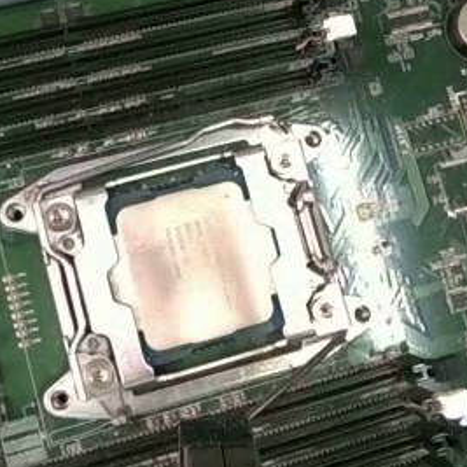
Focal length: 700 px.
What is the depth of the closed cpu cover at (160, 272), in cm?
20.6
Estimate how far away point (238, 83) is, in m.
0.216
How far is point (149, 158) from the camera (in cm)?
20.8
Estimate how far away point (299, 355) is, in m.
0.207
